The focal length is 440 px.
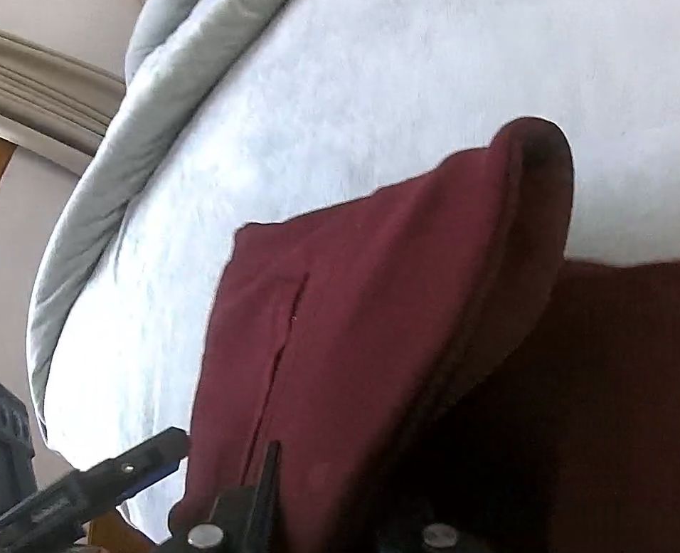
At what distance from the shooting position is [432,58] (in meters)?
0.356

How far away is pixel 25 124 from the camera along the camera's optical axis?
1089mm

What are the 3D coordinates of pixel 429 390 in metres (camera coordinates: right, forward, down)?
(0.020, 0.091, 0.024)

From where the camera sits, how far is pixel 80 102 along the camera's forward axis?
1.208 metres

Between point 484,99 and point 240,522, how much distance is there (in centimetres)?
30.9

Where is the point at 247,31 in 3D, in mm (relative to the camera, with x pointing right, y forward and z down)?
(-159, 699, -456)

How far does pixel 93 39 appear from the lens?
1.345m

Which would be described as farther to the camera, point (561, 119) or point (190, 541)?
point (561, 119)

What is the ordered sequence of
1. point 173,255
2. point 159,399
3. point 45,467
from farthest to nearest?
point 45,467, point 173,255, point 159,399

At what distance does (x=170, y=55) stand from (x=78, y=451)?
0.704 m

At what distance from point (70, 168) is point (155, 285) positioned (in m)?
1.042

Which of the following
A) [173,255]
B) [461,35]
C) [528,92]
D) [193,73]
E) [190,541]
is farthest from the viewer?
[193,73]

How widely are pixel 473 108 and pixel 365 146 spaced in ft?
0.332

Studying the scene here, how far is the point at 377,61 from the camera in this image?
41.5 centimetres

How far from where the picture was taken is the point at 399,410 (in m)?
0.090

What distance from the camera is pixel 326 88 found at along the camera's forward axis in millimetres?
457

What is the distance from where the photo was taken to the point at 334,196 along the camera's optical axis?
1.171ft

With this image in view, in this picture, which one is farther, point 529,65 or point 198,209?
point 198,209

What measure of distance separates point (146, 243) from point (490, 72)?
1.713 feet

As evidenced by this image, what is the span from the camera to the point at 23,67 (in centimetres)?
106.2

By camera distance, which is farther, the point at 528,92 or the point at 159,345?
the point at 159,345

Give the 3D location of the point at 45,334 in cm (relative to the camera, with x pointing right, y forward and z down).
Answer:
(-57.9, 71.4, 9.1)

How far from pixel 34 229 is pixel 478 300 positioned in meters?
1.484
